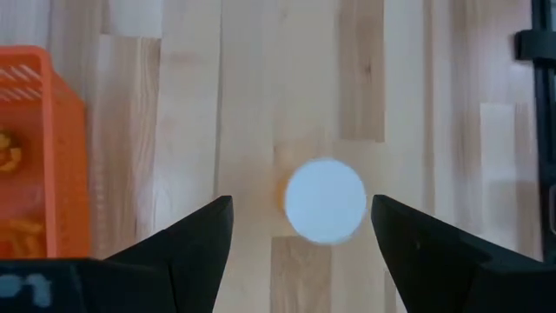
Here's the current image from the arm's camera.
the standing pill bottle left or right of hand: right
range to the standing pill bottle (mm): 151
